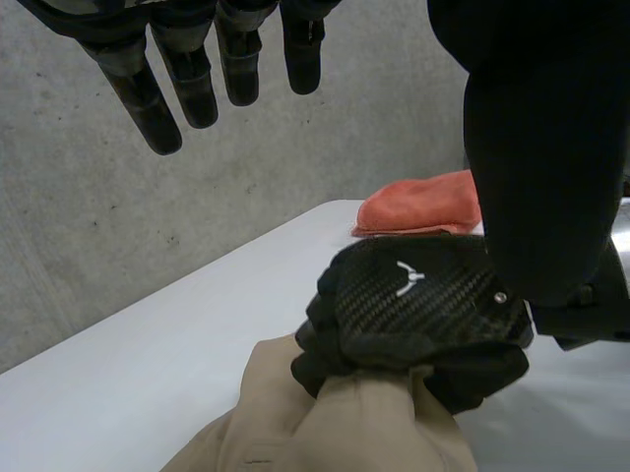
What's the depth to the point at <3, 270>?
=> 542 mm.
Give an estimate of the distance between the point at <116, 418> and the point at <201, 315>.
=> 193 mm.
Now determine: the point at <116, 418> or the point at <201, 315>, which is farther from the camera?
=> The point at <201, 315>.
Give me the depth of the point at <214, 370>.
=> 430 mm.
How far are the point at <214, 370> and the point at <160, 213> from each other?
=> 374 mm.
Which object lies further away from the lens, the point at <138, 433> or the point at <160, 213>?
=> The point at <160, 213>.
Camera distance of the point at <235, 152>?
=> 810 mm.
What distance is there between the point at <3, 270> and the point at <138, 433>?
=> 355 mm.
